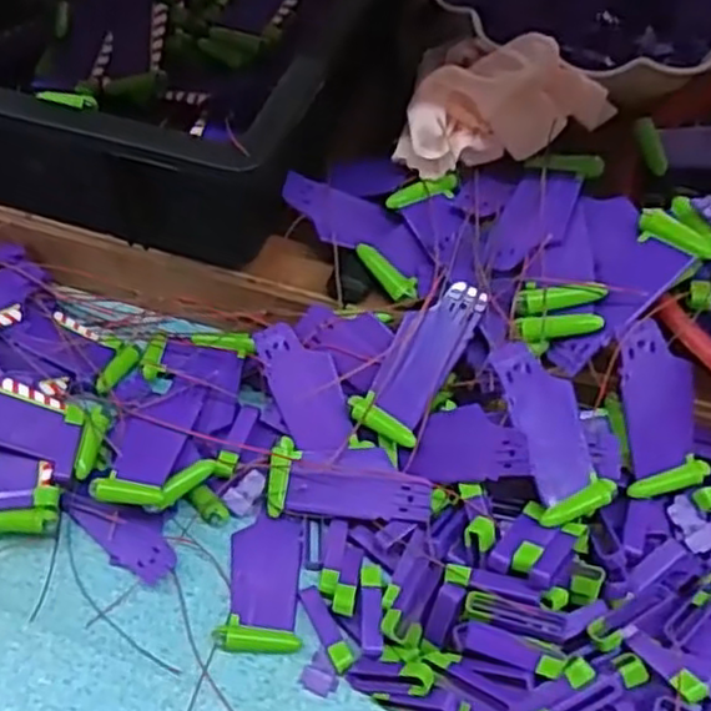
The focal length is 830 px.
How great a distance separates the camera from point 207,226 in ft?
1.544

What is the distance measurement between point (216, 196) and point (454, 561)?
0.765 ft

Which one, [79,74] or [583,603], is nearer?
[583,603]

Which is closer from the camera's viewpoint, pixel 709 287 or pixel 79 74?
pixel 709 287

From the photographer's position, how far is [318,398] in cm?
45.4

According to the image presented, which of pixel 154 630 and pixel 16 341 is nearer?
pixel 154 630

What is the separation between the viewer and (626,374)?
41.8 cm

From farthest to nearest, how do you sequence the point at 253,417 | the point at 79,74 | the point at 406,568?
the point at 79,74 → the point at 253,417 → the point at 406,568

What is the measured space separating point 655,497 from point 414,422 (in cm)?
12.7

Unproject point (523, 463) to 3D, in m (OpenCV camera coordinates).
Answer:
(0.079, 0.053, 0.402)

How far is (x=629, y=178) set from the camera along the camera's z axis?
1.611ft

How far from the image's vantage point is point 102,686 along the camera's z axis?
394mm

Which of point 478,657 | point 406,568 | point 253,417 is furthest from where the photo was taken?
point 253,417

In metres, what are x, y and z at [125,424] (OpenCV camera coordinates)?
(-0.131, 0.040, 0.459)

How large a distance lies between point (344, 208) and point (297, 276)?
0.151 feet

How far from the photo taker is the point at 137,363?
0.495 m

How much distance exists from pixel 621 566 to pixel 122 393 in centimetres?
28.5

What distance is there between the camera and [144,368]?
0.491 meters

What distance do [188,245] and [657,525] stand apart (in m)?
0.293

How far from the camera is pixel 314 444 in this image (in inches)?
17.71

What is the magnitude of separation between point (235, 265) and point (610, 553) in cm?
25.7

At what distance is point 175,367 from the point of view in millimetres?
487

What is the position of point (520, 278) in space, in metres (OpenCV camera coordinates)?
(0.083, -0.038, 0.436)
